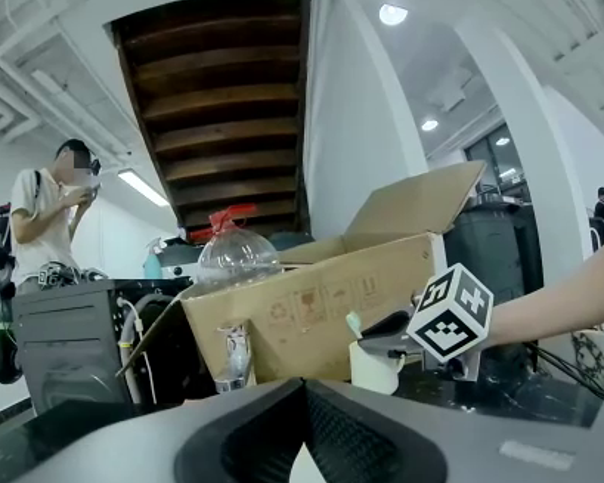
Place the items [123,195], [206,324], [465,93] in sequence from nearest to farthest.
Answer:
[206,324]
[123,195]
[465,93]

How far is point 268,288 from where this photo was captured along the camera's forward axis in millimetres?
399

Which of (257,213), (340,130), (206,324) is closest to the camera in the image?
(206,324)

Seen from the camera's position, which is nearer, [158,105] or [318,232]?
[158,105]

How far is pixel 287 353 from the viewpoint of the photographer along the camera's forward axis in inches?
15.68

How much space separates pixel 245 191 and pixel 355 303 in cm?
177.0

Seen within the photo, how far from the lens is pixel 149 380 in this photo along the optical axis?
1.615ft

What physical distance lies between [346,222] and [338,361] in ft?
3.648

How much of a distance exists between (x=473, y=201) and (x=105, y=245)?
126.60 inches

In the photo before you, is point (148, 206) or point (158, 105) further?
point (148, 206)

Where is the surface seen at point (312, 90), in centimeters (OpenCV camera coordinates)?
(8.7, -129.2, 175.8)

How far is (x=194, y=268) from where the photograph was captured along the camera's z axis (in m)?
1.198

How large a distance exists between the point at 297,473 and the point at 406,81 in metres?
5.656

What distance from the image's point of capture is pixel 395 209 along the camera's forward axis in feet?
2.274

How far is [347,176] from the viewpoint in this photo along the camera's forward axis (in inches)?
51.68

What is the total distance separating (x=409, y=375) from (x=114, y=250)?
10.033ft

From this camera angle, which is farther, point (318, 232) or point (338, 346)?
point (318, 232)

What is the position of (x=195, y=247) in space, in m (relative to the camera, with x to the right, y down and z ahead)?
(-0.629, 0.024, 1.249)

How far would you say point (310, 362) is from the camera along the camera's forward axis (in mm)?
400

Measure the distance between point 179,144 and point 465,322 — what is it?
75.66 inches

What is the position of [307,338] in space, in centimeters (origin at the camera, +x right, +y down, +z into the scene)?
(1.2, 18.8, 40.2)

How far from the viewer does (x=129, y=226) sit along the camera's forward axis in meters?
2.546

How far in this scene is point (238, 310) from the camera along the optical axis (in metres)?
0.395
